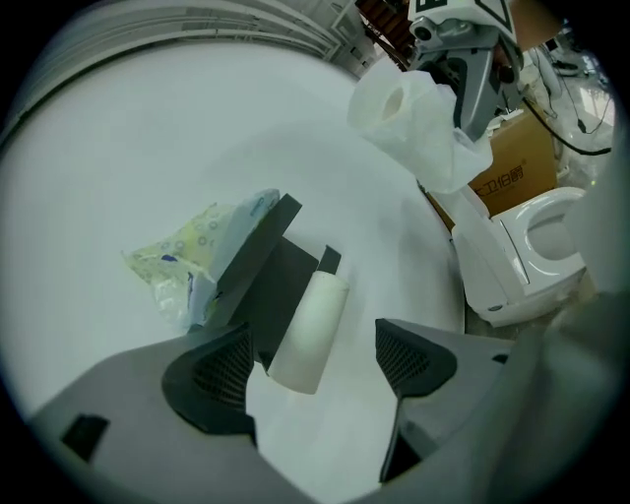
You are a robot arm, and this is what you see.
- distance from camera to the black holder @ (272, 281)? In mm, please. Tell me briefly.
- The estimated depth of the black holder @ (272, 281) from the camera is 196 mm.
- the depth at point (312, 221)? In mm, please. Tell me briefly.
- From the viewpoint of this photo, point (312, 221) is 260 mm away.
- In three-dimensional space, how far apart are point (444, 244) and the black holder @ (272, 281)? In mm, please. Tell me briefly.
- The distance separating point (444, 244) and the black holder @ (272, 281) is roughly 850 mm.
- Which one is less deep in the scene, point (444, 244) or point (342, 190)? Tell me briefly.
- Between point (342, 190) and point (444, 244), the nearer to the camera turns out to be point (342, 190).
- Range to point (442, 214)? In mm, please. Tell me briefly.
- In this image, the depth of point (442, 214) is roughly 747 mm.
